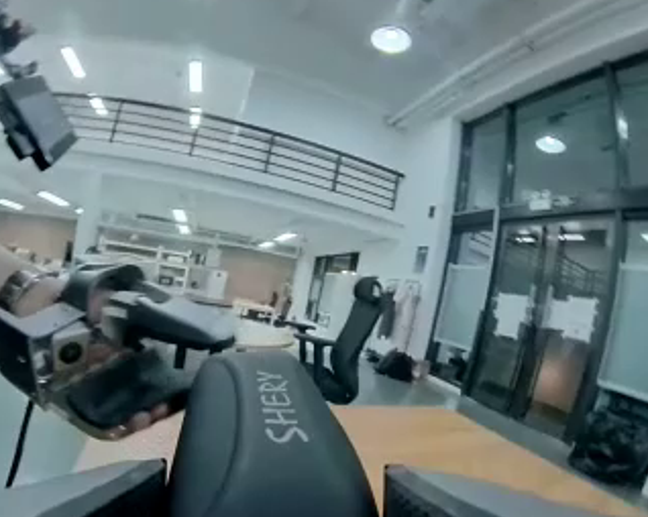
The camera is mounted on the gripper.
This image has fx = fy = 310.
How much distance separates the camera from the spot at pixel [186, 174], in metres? Measured from the camera, the spot at pixel [186, 174] is 4.434 metres away.
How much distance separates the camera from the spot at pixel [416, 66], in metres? Measured from the camera, the spot at pixel [416, 66] is 5.025 metres away.
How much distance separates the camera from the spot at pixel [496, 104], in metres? Measured from the camera, the spot at pixel [496, 104] is 4.495 metres away.
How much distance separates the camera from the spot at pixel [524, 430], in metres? Measured from the camera, the spot at pixel [524, 430] is 2.932 metres away.
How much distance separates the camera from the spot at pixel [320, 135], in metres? Measured from the camera, the spot at pixel [320, 135] is 5.505 metres away.
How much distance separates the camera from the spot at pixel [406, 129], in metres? Measured from the camera, the spot at pixel [406, 129] is 6.092 metres away.
